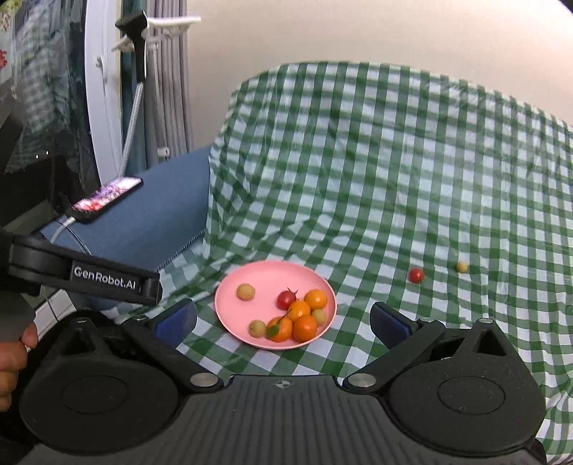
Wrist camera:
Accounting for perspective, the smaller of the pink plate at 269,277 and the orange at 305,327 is the orange.
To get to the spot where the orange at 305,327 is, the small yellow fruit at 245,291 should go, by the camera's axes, 3.7 inches to the right, 1.5 inches down and 3.0 inches back.
